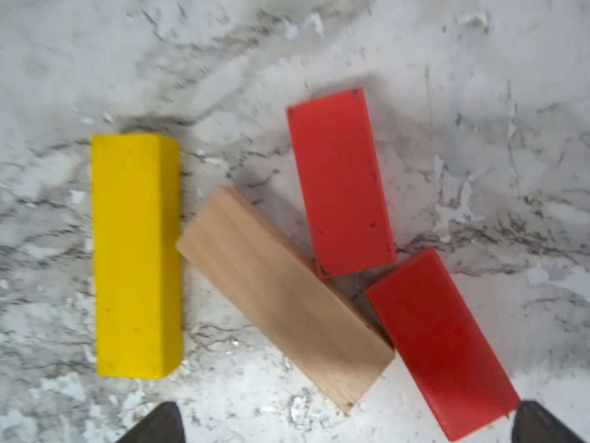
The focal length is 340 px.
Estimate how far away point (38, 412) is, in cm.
15.9
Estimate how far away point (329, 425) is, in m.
0.14
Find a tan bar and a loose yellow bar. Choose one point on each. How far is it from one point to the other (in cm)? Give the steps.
Tan bar: at (284, 297), depth: about 12.9 cm
Loose yellow bar: at (137, 254), depth: about 13.4 cm
Gap across the image: about 6.1 cm
Depth gap = 13.4 - 12.9 = 0.5 cm
Total distance = sqrt(gap across the image^2 + depth gap^2) = sqrt(6.1^2 + 0.5^2) = 6.1 cm
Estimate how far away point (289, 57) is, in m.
0.14
